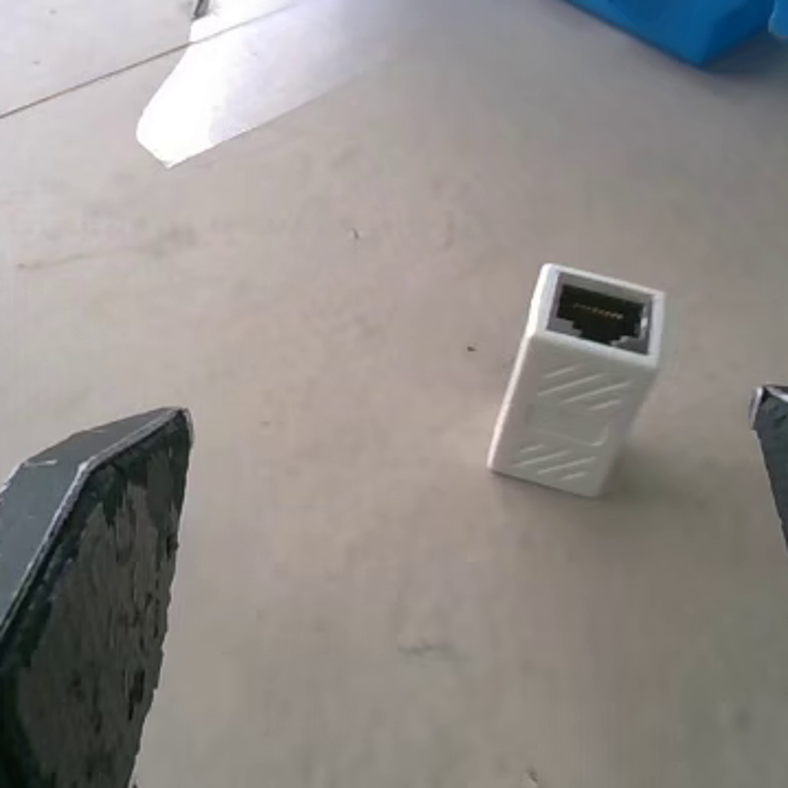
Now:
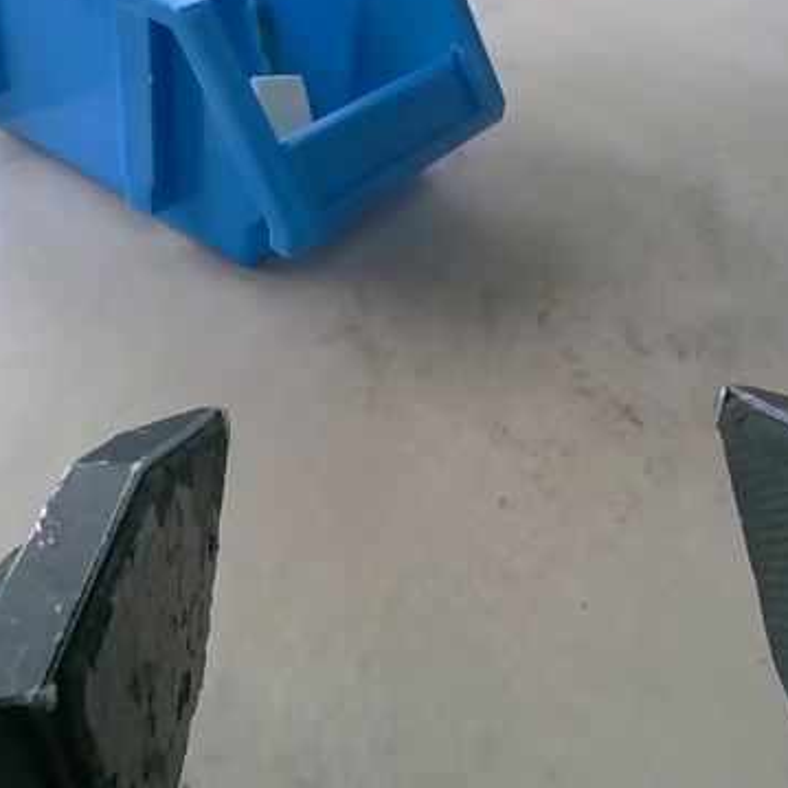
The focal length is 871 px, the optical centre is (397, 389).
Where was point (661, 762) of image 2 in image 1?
out of view
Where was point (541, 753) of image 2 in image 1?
out of view
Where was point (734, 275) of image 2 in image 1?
out of view
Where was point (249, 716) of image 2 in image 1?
out of view
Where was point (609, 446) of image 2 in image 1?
out of view
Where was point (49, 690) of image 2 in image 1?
on the gripper
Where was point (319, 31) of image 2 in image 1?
out of view
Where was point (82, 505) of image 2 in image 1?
on the gripper
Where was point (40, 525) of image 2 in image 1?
on the gripper
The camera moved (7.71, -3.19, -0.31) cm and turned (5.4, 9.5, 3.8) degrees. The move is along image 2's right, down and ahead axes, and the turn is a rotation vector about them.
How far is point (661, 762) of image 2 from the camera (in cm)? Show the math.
Same point in image 1: out of view, so can't triangulate
Depth by eye: about 16.2 cm
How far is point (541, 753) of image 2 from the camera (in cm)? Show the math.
Same point in image 1: out of view, so can't triangulate
Depth by eye: about 16.0 cm
